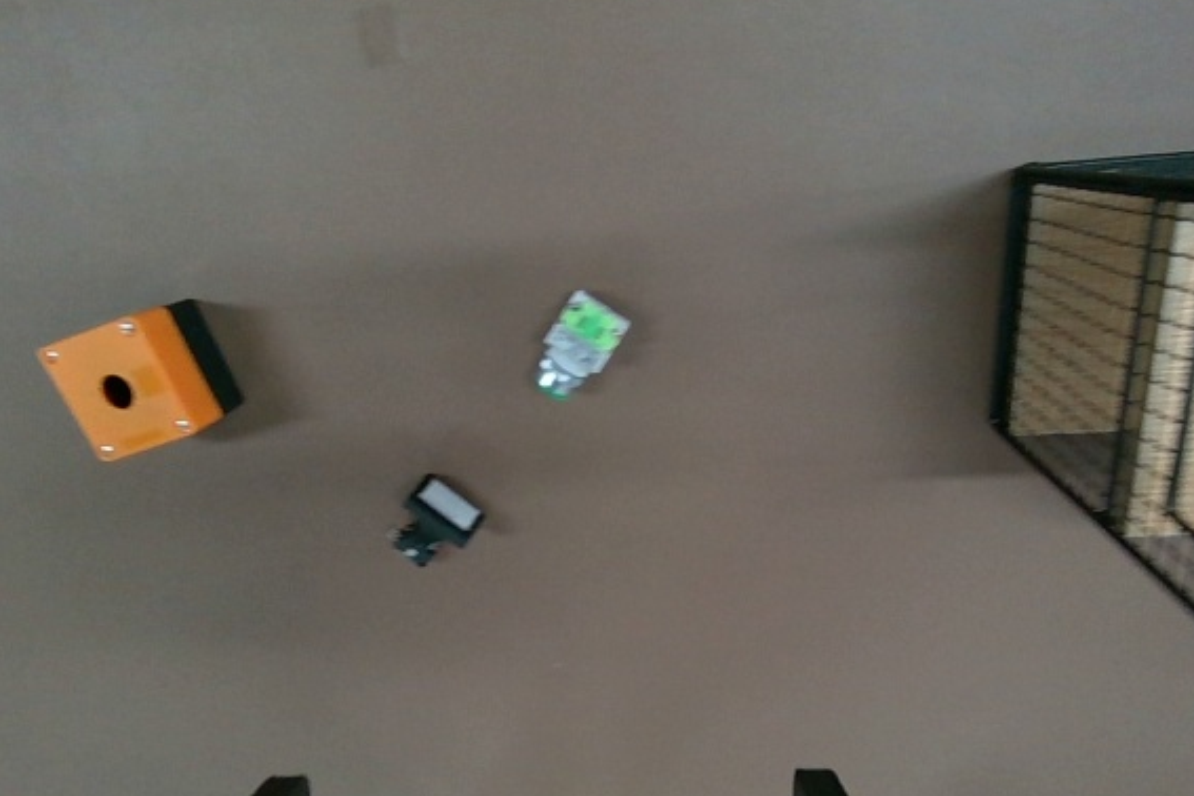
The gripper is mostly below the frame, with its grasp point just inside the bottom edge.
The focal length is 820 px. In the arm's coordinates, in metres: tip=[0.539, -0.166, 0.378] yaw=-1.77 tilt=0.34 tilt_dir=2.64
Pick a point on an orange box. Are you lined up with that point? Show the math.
Orange box: at (142, 380)
Where the gripper would land: (652, 338)
Offset right in the picture: about -0.305 m
Offset up in the picture: about -0.010 m
Picture right, in the arm's axes = (cos(yaw), sin(yaw)) = (cos(-1.77), sin(-1.77)) = (-0.198, -0.980)
Picture up, in the arm's axes = (-sin(yaw), cos(yaw)) = (0.980, -0.198)
Move = offset right * picture right + offset up * picture up = -0.305 * (-0.198, -0.980) + (-0.010) * (0.980, -0.198) = (0.051, 0.301) m
Target = tip + move = (0.539, -0.166) + (0.051, 0.301) = (0.590, 0.135) m
Distance to move = sqrt(0.051^2 + 0.301^2) = 0.305 m
Lined up (within 0.02 m)? 0.305 >= 0.02, so no
